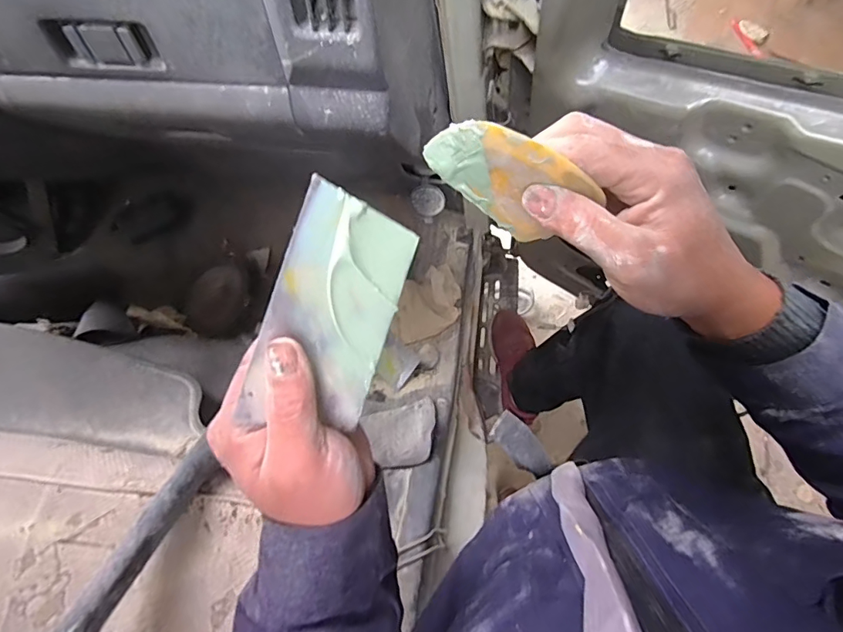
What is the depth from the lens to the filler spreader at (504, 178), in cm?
26.1
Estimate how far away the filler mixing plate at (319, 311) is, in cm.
27.6
